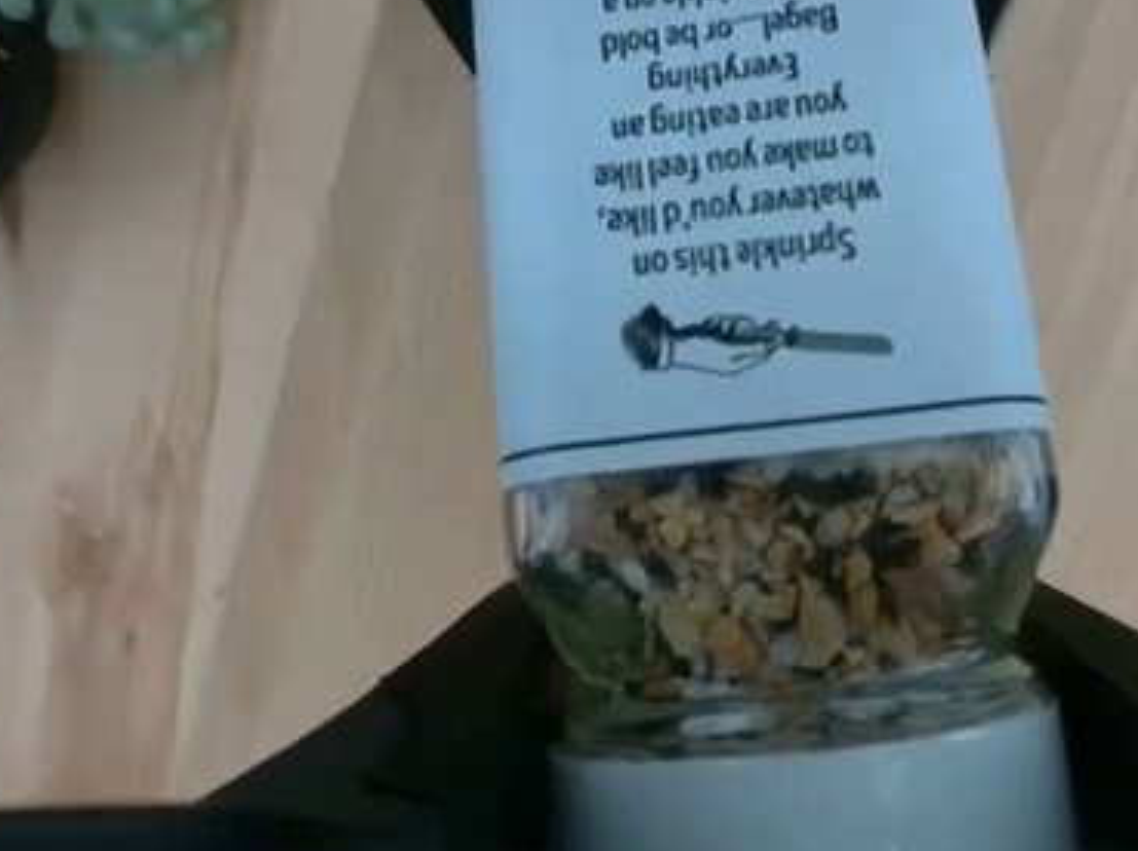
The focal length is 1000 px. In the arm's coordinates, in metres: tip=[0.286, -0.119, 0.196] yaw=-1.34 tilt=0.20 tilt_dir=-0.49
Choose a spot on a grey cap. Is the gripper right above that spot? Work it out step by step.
Grey cap: at (815, 830)
Going straight down, the gripper lands at: (795, 605)
Gap right in the picture ≈ -0.008 m
Gap up in the picture ≈ 0.000 m
Picture right, in the arm's axes = (cos(yaw), sin(yaw)) = (cos(-1.34), sin(-1.34)) = (0.229, -0.973)
Picture up, in the arm's axes = (-sin(yaw), cos(yaw)) = (0.973, 0.229)
Move = gap right × picture right + gap up × picture up = -0.008 × (0.229, -0.973) + 0.000 × (0.973, 0.229) = (-0.002, 0.008) m
Target = tip + move = (0.286, -0.119) + (-0.002, 0.008) = (0.284, -0.111) m
Distance to move = √((-0.002)² + 0.008²) = 0.008 m
Lined up (within 0.02 m)? 0.008 < 0.02, so yes
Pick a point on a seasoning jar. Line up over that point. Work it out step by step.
Seasoning jar: at (772, 374)
Going straight down, the gripper lands at: (795, 605)
Gap right in the picture ≈ -0.009 m
Gap up in the picture ≈ 0.030 m
Picture right, in the arm's axes = (cos(yaw), sin(yaw)) = (cos(-1.34), sin(-1.34)) = (0.229, -0.973)
Picture up, in the arm's axes = (-sin(yaw), cos(yaw)) = (0.973, 0.229)
Move = gap right × picture right + gap up × picture up = -0.009 × (0.229, -0.973) + 0.030 × (0.973, 0.229) = (0.027, 0.016) m
Target = tip + move = (0.286, -0.119) + (0.027, 0.016) = (0.313, -0.103) m
Distance to move = √(0.027² + 0.016²) = 0.031 m
Lined up already (within 0.02 m)? 0.031 ≥ 0.02, so no
